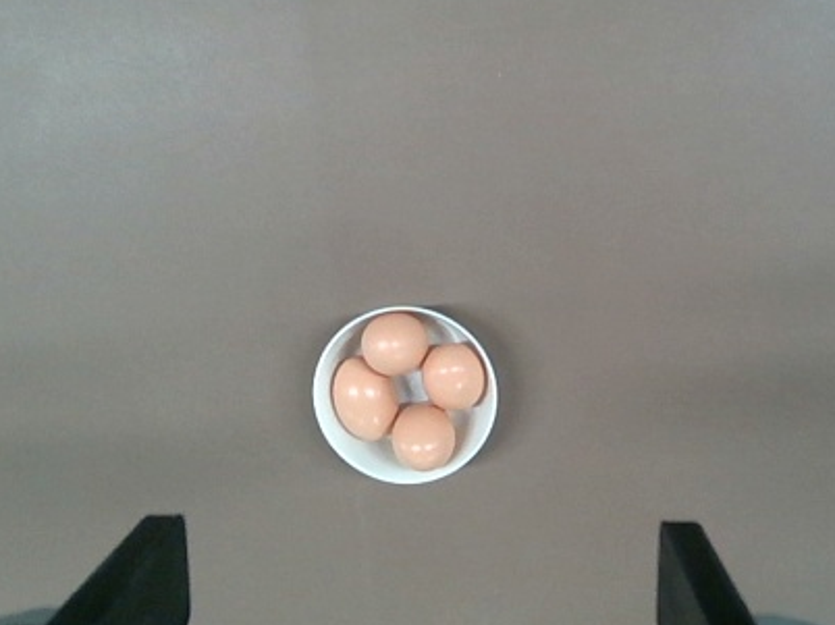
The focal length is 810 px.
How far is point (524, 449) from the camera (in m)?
0.569
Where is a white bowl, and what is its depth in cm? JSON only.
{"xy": [374, 459], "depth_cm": 53.2}
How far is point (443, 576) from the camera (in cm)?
58.5
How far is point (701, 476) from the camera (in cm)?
56.8
